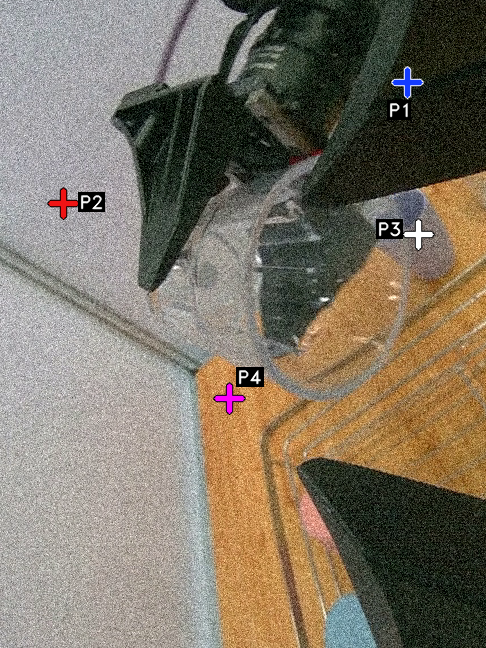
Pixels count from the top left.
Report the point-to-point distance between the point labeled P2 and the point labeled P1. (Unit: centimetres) ~72.8 centimeters
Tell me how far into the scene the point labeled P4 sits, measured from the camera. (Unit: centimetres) ~77.0 centimeters
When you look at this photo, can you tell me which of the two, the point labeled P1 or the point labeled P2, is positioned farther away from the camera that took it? the point labeled P2
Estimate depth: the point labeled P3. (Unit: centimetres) ~50.8 centimeters
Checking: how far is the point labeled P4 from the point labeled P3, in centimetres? ~41.8 centimeters
